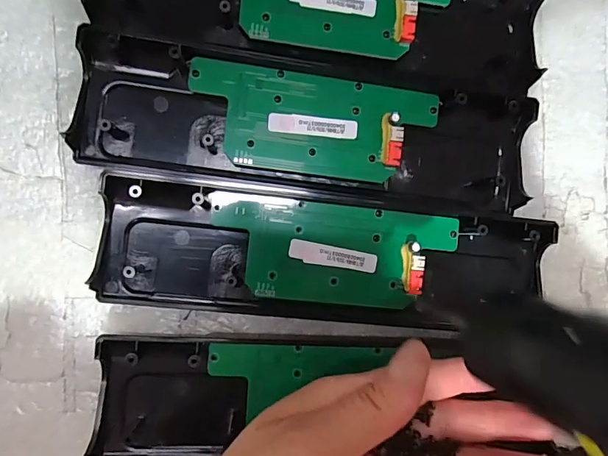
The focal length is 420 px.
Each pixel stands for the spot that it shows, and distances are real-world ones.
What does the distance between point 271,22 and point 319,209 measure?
106 mm

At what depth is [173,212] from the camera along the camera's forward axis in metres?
0.226

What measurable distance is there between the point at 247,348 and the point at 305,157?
0.360 feet

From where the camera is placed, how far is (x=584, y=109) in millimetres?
259

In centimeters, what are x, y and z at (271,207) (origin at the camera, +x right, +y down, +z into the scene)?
(-1.8, -1.1, 22.7)

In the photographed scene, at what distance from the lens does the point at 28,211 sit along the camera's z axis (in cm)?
22.5

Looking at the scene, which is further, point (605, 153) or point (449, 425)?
point (605, 153)

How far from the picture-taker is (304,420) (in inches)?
5.70

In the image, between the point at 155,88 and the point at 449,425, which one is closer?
the point at 449,425

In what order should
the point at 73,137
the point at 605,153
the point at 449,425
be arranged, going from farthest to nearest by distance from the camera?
1. the point at 605,153
2. the point at 73,137
3. the point at 449,425

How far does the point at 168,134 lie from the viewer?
0.229 meters

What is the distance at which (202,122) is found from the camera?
0.231 metres

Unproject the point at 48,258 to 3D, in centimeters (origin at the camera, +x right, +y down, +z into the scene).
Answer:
(-13.6, 1.6, 22.4)

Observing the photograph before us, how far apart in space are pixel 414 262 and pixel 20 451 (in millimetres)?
232

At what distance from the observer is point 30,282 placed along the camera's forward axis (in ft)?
0.730

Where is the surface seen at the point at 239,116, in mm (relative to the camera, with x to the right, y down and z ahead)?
(-35, -60, 226)

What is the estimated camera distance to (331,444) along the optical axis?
13.6 cm

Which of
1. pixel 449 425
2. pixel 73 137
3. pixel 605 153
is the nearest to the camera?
pixel 449 425

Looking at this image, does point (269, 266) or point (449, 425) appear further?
point (269, 266)

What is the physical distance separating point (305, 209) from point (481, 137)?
0.379ft

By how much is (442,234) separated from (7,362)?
246 millimetres

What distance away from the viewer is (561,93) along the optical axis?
0.258 metres

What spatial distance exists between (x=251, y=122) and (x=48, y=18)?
12.3 centimetres
